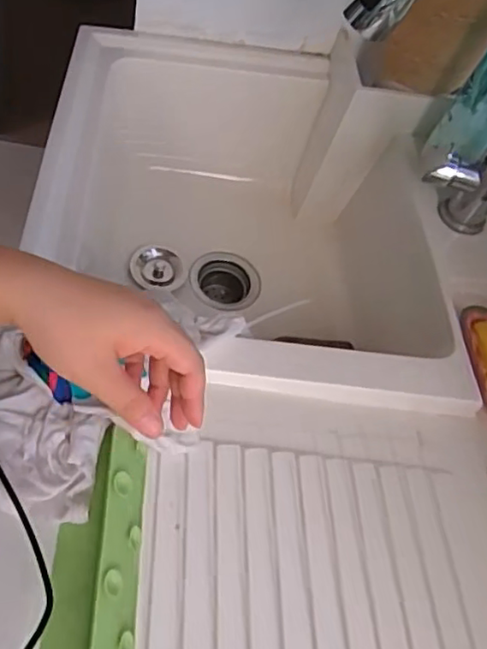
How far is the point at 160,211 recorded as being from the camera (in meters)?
1.016

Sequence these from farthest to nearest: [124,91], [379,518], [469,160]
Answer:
1. [124,91]
2. [469,160]
3. [379,518]

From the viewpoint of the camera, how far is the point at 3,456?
0.500 meters

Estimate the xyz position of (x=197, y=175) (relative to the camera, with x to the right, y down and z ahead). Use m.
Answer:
(-0.082, -0.261, 1.001)

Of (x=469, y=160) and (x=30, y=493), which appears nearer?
(x=30, y=493)

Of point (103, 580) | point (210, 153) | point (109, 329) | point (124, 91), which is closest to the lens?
point (109, 329)

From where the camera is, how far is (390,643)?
550mm

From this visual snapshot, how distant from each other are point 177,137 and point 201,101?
75 millimetres

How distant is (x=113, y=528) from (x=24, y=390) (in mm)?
139

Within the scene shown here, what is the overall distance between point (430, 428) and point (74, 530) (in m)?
0.356

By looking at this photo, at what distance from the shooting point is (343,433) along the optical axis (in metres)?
0.615

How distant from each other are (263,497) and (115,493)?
0.141m

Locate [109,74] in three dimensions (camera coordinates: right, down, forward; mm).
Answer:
(-207, -390, 860)

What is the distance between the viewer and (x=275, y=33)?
86.9 centimetres

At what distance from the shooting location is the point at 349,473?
23.75 inches

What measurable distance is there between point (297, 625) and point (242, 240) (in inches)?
24.71

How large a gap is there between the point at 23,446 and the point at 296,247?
2.078 ft

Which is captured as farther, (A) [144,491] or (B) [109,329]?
(A) [144,491]

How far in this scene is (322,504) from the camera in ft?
1.921

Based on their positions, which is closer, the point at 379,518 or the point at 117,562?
the point at 117,562

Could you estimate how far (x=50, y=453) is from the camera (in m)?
0.511

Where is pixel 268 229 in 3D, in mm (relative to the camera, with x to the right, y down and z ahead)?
(37, -170, 1030)

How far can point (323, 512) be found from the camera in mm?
584
